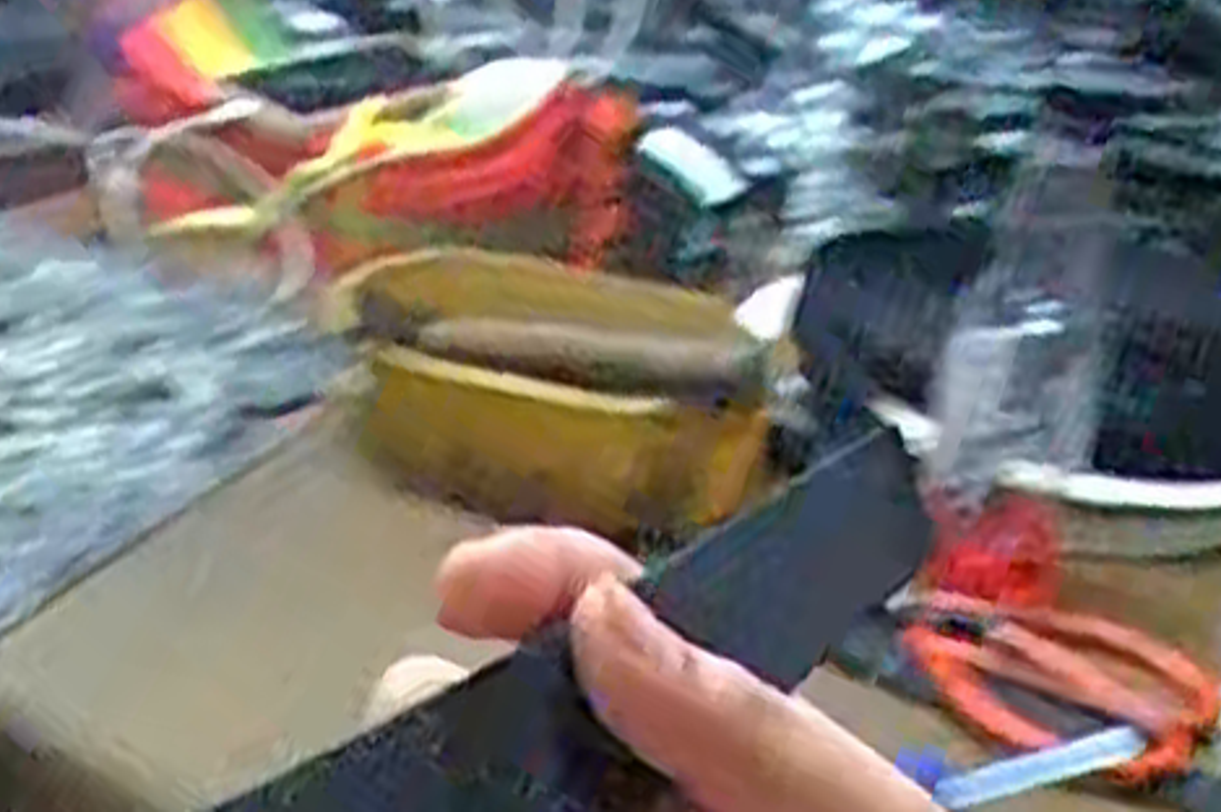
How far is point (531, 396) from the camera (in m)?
0.71
